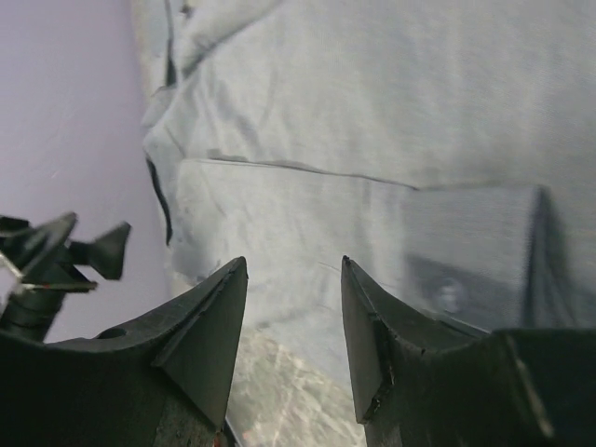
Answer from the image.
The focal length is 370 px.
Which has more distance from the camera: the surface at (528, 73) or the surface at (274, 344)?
The surface at (274, 344).

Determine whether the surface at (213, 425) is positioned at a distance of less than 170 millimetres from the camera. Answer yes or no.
Yes.

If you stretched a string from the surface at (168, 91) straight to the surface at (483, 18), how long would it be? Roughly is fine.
496 millimetres.

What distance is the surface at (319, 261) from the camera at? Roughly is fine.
244 millimetres.

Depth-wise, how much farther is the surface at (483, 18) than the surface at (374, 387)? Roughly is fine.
50 millimetres.

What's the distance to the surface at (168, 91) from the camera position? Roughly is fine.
531 millimetres.

